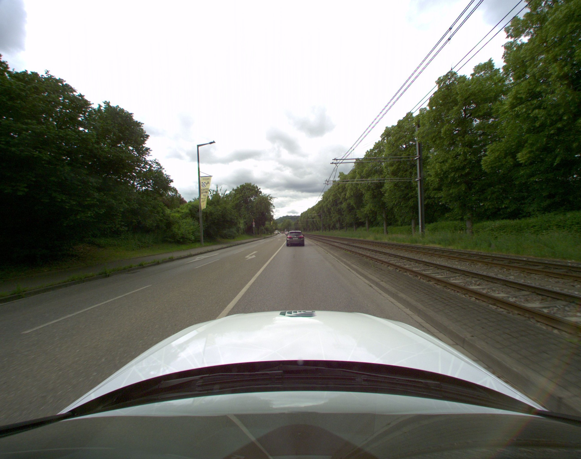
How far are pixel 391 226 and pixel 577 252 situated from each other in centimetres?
2502

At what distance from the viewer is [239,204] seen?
2347 inches

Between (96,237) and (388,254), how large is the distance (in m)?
18.9

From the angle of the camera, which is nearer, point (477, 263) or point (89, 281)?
point (89, 281)

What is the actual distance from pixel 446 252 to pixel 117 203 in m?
17.2

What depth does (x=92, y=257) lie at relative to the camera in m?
12.0

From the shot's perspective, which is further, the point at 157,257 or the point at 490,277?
the point at 157,257

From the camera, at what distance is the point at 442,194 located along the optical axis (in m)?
17.5

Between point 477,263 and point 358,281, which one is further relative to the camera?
point 477,263

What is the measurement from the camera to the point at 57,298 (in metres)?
5.74

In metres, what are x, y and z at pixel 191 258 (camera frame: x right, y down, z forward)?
(-6.79, 1.96, 14.24)

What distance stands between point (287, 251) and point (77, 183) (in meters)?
11.4

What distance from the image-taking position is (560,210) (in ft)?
40.5

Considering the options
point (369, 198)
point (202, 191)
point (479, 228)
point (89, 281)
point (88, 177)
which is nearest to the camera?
point (89, 281)

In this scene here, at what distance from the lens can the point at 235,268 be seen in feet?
28.8

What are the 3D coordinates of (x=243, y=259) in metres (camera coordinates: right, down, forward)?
(-2.67, 1.64, 11.45)

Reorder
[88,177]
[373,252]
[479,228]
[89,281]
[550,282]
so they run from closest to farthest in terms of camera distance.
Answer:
[550,282] < [89,281] < [88,177] < [373,252] < [479,228]

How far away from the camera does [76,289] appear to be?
666 centimetres

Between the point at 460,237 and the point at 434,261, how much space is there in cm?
829

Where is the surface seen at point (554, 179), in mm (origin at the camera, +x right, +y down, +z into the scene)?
(13871, -2577, 11587)

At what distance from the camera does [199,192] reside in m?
23.6

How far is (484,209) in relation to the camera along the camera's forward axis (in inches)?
673

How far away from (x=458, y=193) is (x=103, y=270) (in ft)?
71.6
